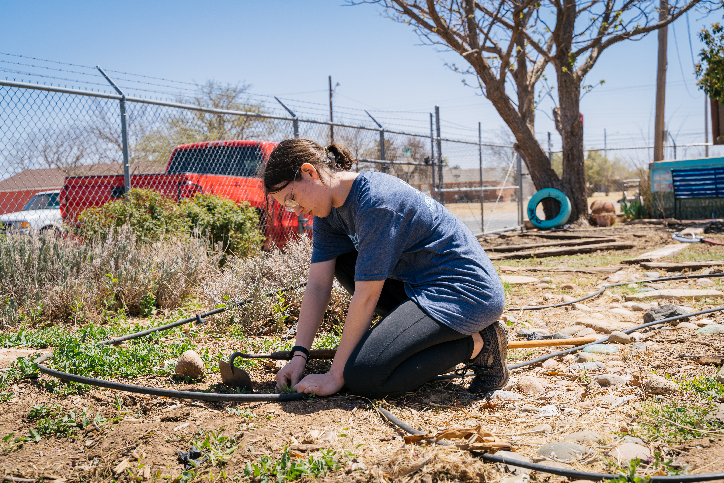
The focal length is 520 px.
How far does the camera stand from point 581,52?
10688 millimetres

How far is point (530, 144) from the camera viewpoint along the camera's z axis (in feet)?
39.0

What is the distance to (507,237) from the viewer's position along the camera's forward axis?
1077 cm

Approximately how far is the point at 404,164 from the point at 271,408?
7.91 metres

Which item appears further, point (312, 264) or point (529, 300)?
point (529, 300)

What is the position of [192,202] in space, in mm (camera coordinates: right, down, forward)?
(-1944, -452, 5918)

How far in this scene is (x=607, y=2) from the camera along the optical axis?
10.5m

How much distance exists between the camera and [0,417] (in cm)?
205

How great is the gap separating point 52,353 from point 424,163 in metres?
8.28

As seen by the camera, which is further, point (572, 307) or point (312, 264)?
point (572, 307)

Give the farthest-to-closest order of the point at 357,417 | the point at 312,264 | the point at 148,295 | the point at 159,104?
1. the point at 159,104
2. the point at 148,295
3. the point at 312,264
4. the point at 357,417

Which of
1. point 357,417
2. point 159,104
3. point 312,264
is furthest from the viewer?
point 159,104

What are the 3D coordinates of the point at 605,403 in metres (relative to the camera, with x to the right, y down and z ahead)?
(1.03, 0.69, 2.19)

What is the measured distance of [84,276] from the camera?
3.99 meters

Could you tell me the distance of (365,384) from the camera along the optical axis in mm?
2191

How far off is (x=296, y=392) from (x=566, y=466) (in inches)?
44.6

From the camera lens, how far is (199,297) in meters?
4.27

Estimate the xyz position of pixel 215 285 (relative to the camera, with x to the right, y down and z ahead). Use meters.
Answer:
(-1.11, 0.33, 3.89)

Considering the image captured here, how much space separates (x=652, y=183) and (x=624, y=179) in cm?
2339

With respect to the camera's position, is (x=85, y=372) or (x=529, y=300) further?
(x=529, y=300)

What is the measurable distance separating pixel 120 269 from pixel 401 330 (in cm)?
286

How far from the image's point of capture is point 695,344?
114 inches

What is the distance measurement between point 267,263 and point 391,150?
6020mm
